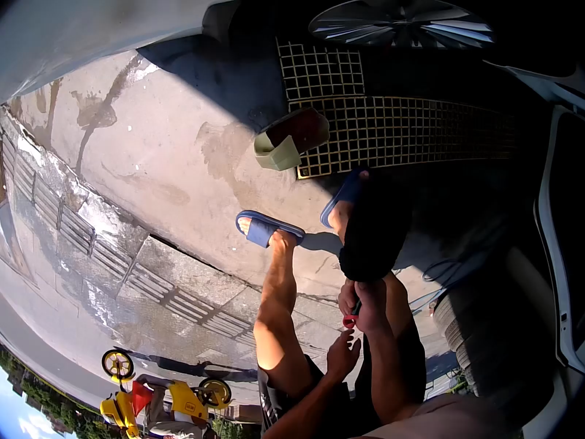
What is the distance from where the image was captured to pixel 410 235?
104.7 centimetres

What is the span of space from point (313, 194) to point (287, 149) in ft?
1.247

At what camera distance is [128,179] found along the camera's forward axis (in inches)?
28.97

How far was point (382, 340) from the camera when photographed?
32.9 cm

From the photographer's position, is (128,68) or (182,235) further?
(182,235)

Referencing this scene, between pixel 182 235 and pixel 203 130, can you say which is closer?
pixel 203 130

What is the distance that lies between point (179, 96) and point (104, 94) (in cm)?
33.9

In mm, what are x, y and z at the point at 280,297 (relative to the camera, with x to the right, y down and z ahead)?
(-32, 222, 614)

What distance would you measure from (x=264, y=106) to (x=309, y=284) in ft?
3.084

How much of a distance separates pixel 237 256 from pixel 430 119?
103.4 centimetres

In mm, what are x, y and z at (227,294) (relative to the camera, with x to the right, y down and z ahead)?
(-363, 420, 1175)

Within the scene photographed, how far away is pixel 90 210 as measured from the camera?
787mm

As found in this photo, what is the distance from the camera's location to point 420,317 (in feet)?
5.465

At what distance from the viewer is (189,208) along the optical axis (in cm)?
83.8

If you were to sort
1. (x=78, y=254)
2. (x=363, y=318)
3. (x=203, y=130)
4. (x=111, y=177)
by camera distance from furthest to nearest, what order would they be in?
(x=78, y=254) > (x=111, y=177) > (x=203, y=130) > (x=363, y=318)

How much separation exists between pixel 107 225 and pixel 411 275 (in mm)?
1728

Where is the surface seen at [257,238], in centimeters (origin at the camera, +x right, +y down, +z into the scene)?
(-13.2, 7.0, 84.0)

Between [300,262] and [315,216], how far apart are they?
34.4 cm

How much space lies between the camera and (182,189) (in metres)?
0.777

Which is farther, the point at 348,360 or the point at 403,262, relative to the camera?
the point at 403,262

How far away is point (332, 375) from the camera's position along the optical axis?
0.435 m

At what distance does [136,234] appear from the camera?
2.998 feet

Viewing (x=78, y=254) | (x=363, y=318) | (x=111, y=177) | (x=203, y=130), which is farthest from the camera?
(x=78, y=254)
